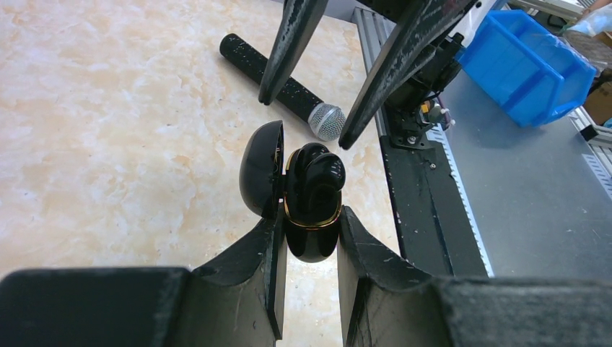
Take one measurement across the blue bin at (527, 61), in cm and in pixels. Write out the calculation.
Actual span ≈ 19.3 cm
Opposite edges: (499, 105), (553, 35)
Span in pixels = √((553 - 499)² + (105 - 35)²) = 88 px
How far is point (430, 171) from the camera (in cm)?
48.1
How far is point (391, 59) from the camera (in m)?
0.10
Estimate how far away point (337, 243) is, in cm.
12.1
